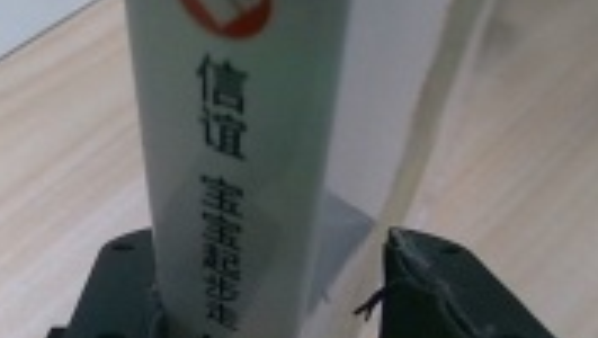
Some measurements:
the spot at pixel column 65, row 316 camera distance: 15.9 cm
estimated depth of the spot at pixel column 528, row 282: 17.9 cm
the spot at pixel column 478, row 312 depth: 8.2 cm
